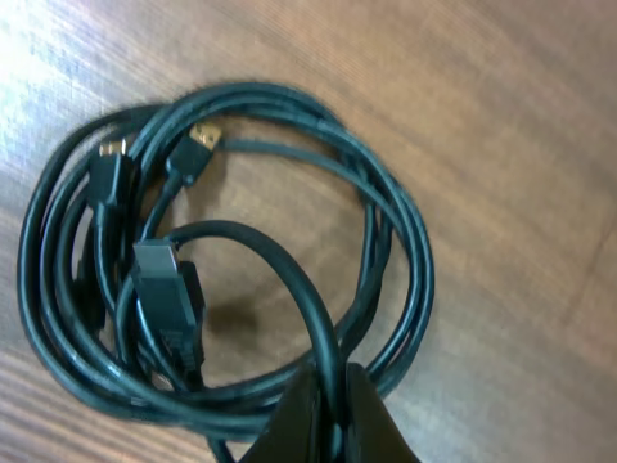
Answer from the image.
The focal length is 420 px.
is the plug at column 166, row 281 thinner than 40 millimeters across
yep
